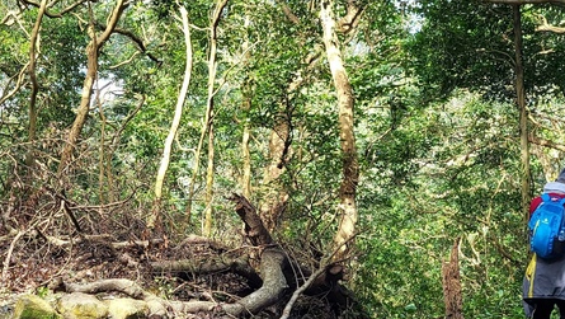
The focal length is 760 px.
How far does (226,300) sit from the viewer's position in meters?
8.60

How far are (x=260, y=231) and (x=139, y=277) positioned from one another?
63.3 inches

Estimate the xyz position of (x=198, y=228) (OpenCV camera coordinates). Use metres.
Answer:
(-1.27, 1.03, 11.37)

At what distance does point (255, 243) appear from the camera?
9225mm

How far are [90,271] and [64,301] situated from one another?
987 millimetres

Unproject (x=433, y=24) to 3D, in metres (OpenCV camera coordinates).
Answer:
(2.06, -1.88, 11.14)

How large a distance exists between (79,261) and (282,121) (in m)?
4.81

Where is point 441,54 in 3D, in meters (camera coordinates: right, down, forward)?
(2.19, -1.49, 11.27)

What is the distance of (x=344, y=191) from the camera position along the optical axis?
10.7 metres

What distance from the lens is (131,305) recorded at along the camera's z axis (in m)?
7.40

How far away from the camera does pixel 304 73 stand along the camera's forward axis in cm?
1278

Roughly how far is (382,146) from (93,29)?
5.20m

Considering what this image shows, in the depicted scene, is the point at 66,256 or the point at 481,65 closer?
the point at 66,256

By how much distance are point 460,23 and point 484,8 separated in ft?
1.36

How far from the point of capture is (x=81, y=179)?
9.42 m

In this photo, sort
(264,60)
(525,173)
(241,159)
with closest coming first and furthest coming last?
(525,173)
(264,60)
(241,159)

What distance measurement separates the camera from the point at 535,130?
1405 cm

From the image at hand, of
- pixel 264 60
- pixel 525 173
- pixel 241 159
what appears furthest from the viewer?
pixel 241 159

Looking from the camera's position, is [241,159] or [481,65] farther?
[241,159]

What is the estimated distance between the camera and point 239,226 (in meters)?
11.2

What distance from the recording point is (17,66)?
1558 centimetres

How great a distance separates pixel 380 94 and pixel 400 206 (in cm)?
338

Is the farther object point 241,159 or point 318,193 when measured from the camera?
point 241,159
